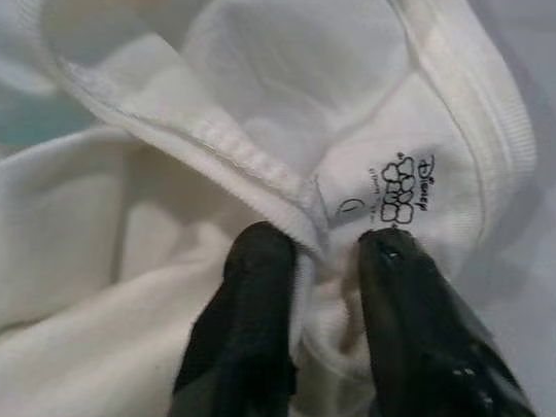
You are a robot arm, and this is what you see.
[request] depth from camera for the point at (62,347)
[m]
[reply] ~0.085 m
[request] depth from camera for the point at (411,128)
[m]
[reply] ~0.109 m
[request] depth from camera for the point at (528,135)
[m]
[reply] ~0.105 m
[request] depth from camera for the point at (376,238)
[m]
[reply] ~0.086 m
